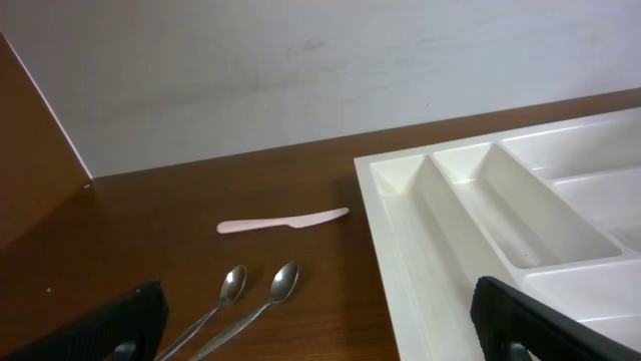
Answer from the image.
For the fingers to line up with the spoon at 283,284, the hand should shift 4 cm left.
With respect to the fingers, the pale plastic knife at 303,221 is located on the left.
Along where the gripper points, the separation between its tips and the pale plastic knife at 303,221 is 28 cm.
Moving straight along its axis, the tool tip reaches the level of the spoon at 283,284 after 17 cm.
